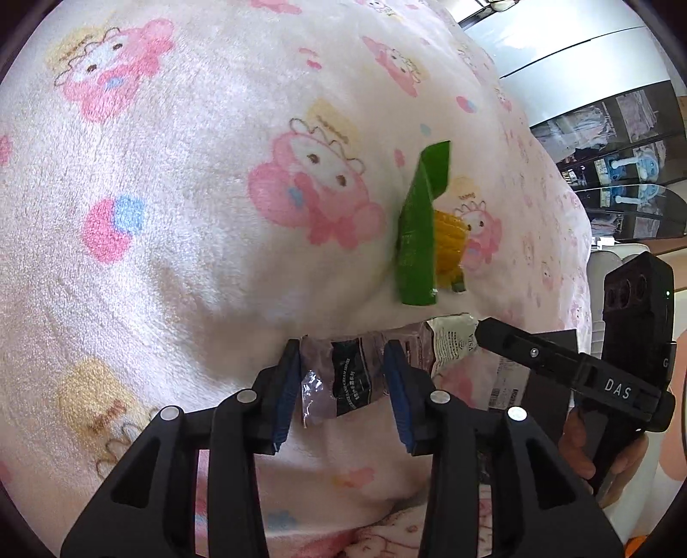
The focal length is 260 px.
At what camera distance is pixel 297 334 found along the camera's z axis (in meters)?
0.124

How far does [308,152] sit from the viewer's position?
139 mm

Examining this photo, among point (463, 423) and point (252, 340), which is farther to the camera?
point (252, 340)

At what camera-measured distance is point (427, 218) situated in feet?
0.491

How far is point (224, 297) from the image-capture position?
0.347 ft

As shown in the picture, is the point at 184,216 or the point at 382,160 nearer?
the point at 184,216

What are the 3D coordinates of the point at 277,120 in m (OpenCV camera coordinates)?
(-0.037, -0.092, 0.129)

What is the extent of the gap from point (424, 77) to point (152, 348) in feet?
1.228

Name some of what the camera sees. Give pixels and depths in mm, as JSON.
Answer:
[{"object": "pink fleece blanket", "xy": [172, 215], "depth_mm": 94}, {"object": "crumpled hand-cream tube", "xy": [352, 378], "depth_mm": 119}]

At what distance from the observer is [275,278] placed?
0.400 ft

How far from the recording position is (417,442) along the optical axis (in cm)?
6.3

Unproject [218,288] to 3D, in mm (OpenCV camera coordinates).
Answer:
(-52, 4, 104)

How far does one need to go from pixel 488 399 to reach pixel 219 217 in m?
0.295

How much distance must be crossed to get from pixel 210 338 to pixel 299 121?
0.430 ft

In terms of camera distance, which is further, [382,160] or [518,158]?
[518,158]

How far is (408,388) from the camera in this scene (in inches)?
3.30

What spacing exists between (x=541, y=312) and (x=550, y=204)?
1.730 ft

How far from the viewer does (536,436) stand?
0.051 meters
